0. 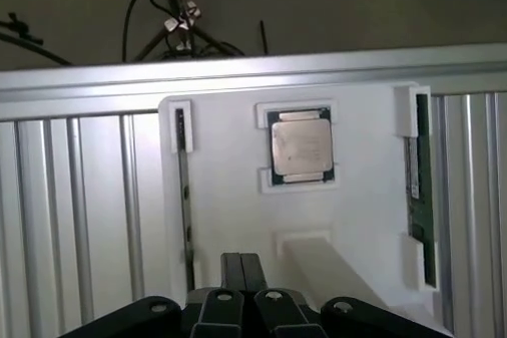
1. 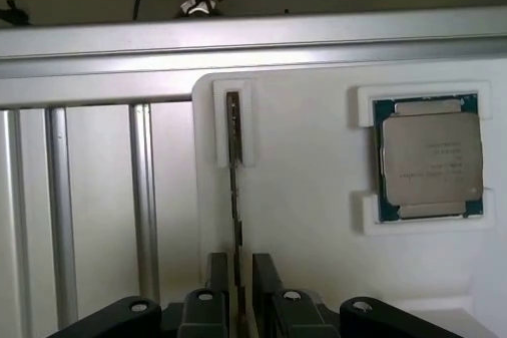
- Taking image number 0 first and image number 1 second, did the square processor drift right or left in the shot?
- Right.
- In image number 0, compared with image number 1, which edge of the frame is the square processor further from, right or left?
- Right.
